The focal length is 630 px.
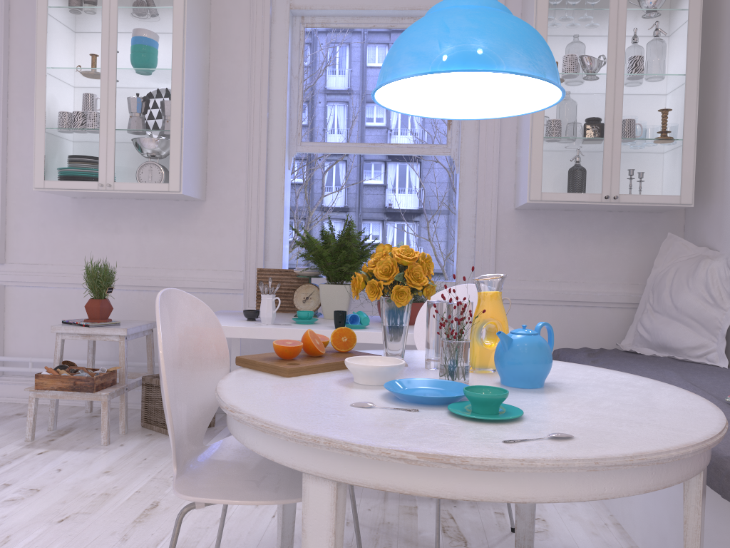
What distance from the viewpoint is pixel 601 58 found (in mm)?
3170

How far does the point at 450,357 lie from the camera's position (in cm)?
152

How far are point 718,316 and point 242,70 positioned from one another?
9.35ft

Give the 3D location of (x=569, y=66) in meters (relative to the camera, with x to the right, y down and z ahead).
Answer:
(1.03, -1.04, 3.18)

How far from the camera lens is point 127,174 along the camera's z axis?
3351mm

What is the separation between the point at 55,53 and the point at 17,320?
159cm

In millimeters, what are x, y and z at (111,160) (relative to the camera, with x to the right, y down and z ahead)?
(-1345, -600, 3355)

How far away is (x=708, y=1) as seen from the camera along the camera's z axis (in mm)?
3346

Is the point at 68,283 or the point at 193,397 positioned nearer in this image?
the point at 193,397

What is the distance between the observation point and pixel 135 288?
3762mm

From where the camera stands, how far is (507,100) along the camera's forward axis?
2.09 meters

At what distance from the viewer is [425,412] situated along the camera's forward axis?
1.24m

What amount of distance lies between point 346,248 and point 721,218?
1.86m

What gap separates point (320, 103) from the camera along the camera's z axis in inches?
150

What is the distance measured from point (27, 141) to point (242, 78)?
4.45 ft

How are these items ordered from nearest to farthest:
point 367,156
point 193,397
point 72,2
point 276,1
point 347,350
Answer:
point 193,397, point 347,350, point 72,2, point 276,1, point 367,156

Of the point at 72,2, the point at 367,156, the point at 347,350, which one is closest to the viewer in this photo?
the point at 347,350

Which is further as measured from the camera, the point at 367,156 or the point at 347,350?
the point at 367,156

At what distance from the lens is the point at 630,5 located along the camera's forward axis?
3154 millimetres

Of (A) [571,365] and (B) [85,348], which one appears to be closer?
(A) [571,365]

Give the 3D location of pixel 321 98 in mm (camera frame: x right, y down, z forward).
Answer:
(-260, -1056, 3815)

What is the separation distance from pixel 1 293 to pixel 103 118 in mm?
1315

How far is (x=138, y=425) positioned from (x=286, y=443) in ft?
8.29
